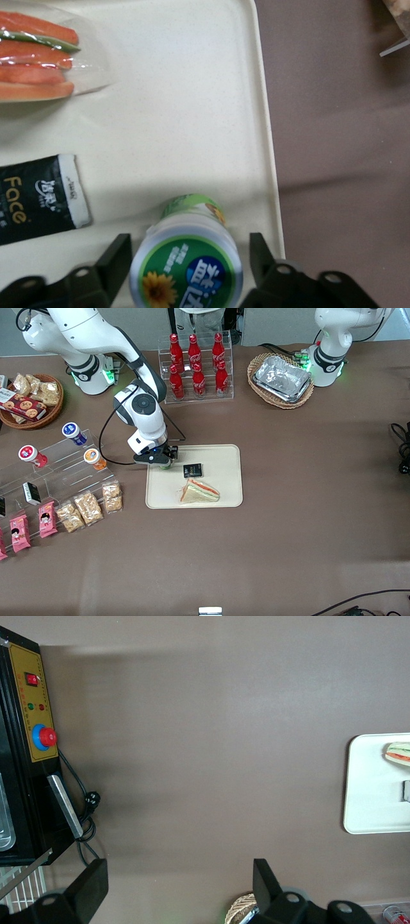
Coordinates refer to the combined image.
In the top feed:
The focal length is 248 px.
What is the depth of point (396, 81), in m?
0.197
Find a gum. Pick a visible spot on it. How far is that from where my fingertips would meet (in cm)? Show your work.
Where the fingertips would meet: pixel (192, 239), depth ≈ 15.5 cm
Gum: pixel (186, 269), depth ≈ 11.5 cm
Forward = object depth − fingertip depth = 11.5 − 15.5 = -4.0 cm
Right of the fingertips ≈ 0.0 cm
Down from the fingertips ≈ 0.0 cm
Straight-line distance = √(forward² + right² + down²) = √((-4.0)² + 0.0² + 0.0²) = 4.0 cm
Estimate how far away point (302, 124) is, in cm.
19.8
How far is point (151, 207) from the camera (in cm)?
19.6
